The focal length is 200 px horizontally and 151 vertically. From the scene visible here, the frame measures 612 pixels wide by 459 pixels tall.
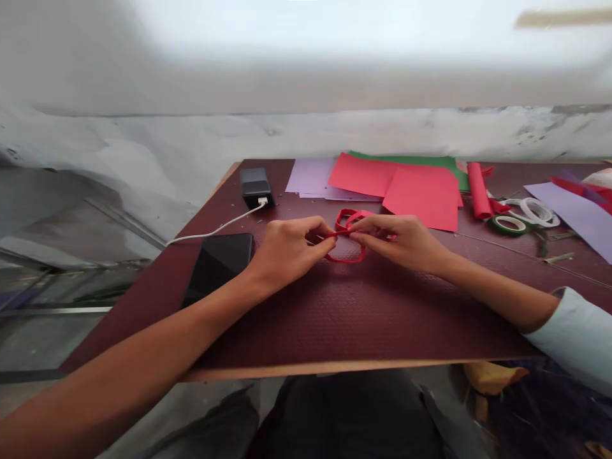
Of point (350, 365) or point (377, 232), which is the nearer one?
point (350, 365)

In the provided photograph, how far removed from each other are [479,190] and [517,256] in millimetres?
200

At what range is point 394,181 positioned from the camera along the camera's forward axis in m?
0.434

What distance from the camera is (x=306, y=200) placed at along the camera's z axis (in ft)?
1.434

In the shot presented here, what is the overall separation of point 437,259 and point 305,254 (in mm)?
150

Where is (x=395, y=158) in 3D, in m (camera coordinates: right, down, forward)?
(0.273, -0.288, 0.568)

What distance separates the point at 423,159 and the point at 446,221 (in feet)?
1.117

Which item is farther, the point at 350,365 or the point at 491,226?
the point at 491,226

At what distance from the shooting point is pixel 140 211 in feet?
2.970

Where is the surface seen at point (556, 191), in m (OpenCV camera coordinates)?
(0.571, -0.115, 0.373)

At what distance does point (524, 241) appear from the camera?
304mm

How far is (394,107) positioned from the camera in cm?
47.3

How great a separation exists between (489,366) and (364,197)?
102.5 centimetres

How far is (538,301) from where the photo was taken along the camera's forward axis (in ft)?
0.560

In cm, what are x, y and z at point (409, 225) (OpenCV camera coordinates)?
(12.0, -0.7, 21.4)

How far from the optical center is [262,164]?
1.902 ft

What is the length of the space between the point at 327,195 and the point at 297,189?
7.7 cm

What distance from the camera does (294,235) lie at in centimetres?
21.3

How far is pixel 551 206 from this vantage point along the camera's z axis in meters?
0.348

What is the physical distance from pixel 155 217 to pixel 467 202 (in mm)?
1134
